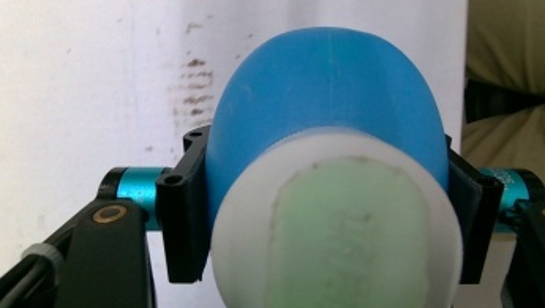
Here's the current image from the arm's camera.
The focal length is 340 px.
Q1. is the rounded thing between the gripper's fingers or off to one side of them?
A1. between

Q2. Give an estimate of the distance between the blue bottle @ column 327, row 103 and the spot at pixel column 16, row 202.
A2. Around 41.0 cm, point to point.

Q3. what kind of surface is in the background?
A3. it's a plain white surface with some dark smudges on it.

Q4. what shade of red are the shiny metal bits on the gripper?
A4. teal

Q5. camera to the blue bottle @ column 327, row 103 distance pls
A5. About 7.5 cm.

